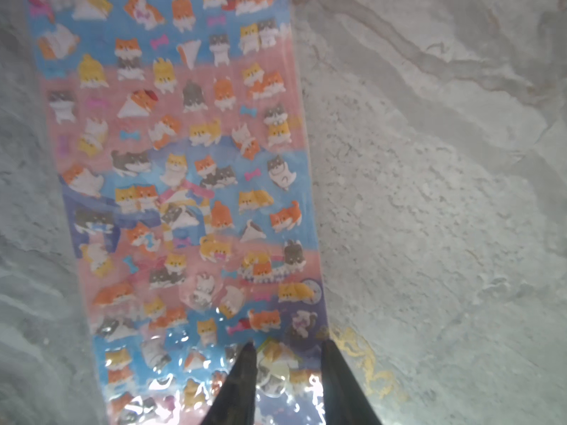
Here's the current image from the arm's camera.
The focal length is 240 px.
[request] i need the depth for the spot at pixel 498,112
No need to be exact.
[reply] 4 inches
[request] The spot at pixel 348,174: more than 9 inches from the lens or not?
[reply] No
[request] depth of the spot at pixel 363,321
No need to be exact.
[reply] 4 inches
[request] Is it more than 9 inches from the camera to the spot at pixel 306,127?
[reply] No
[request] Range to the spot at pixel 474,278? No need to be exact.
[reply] 4 inches
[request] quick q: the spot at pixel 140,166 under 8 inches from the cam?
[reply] Yes
